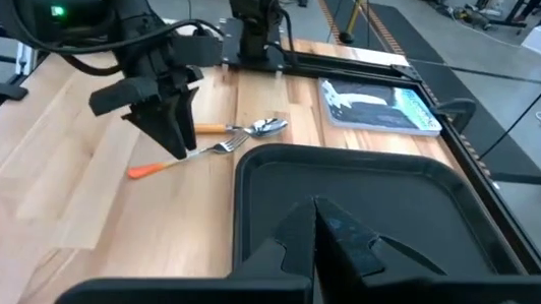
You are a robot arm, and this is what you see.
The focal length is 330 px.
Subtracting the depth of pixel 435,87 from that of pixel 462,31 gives 1.4 m.
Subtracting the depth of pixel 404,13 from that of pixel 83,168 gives -3.9 m.
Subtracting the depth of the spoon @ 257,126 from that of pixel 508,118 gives 2.1 m.
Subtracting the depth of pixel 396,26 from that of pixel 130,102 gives -3.6 m.
